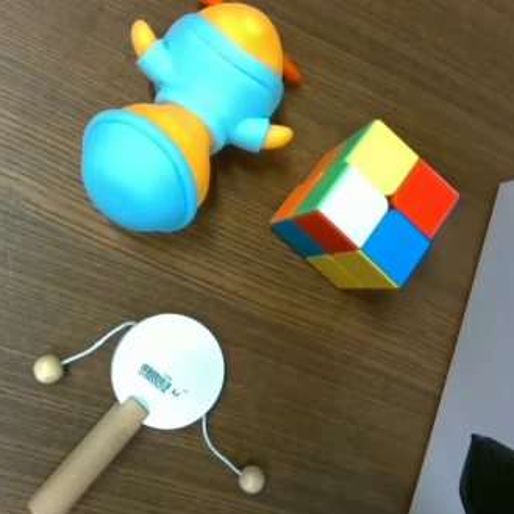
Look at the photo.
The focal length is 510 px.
1. Pick the white disc rattle at (167, 364) as your reference: is the colour cube at (358, 219) to the left or to the right in the frame?
right
2. To bring the white disc rattle at (167, 364) over to the colour cube at (358, 219), does the robot need to move it down or up in the image?
up
3. For the colour cube at (358, 219), the stationary target, which direction must the wooden stick at (119, 424) be moved horizontally in the image?
right
4. What vertical direction in the picture is the wooden stick at (119, 424) from the colour cube at (358, 219), up or down?
down
